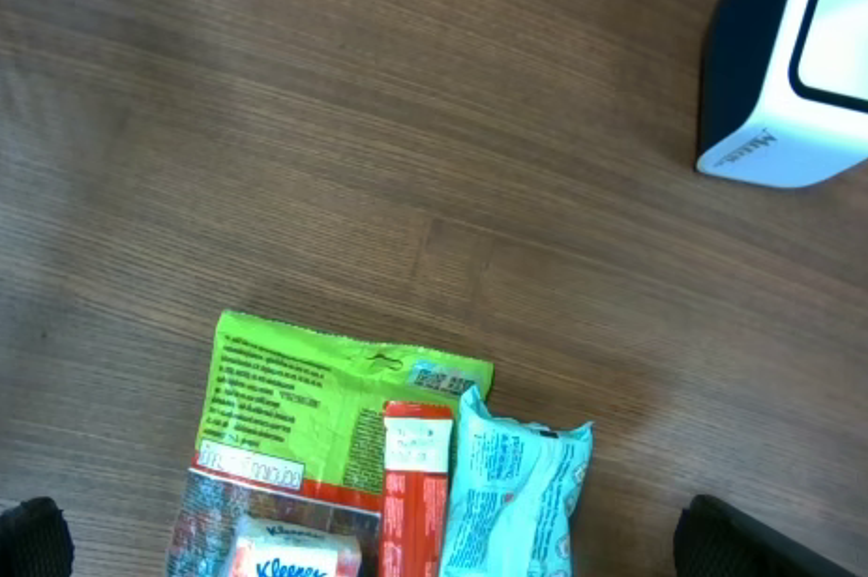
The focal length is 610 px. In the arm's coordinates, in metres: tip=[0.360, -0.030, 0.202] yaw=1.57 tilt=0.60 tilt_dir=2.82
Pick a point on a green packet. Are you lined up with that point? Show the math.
Green packet: pixel (302, 383)
Where the gripper would land if lowered vertically: (284, 433)
Offset right in the picture: about 0.008 m
Offset up in the picture: about 0.023 m
Picture right, in the arm's axes = (cos(yaw), sin(yaw)) = (cos(1.57), sin(1.57)) = (0.001, 1.000)
Picture up, in the arm's axes = (-sin(yaw), cos(yaw)) = (-1.000, 0.001)
Move = offset right * picture right + offset up * picture up = 0.008 * (0.001, 1.000) + 0.023 * (-1.000, 0.001) = (-0.023, 0.008) m
New position = tip + move = (0.360, -0.030) + (-0.023, 0.008) = (0.337, -0.022) m
Length of the move = sqrt((-0.023)^2 + 0.008^2) = 0.024 m
Lined up (within 0.02 m)? 0.024 >= 0.02, so no
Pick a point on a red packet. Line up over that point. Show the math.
Red packet: pixel (419, 424)
Where the gripper would land if lowered vertically: (284, 433)
Offset right in the picture: about 0.063 m
Offset up in the picture: about 0.004 m
Picture right, in the arm's axes = (cos(yaw), sin(yaw)) = (cos(1.57), sin(1.57)) = (0.001, 1.000)
Picture up, in the arm's axes = (-sin(yaw), cos(yaw)) = (-1.000, 0.001)
Move = offset right * picture right + offset up * picture up = 0.063 * (0.001, 1.000) + 0.004 * (-1.000, 0.001) = (-0.004, 0.063) m
New position = tip + move = (0.360, -0.030) + (-0.004, 0.063) = (0.356, 0.033) m
Length of the move = sqrt((-0.004)^2 + 0.063^2) = 0.063 m
Lined up before moving (within 0.02 m)? 0.063 >= 0.02, so no
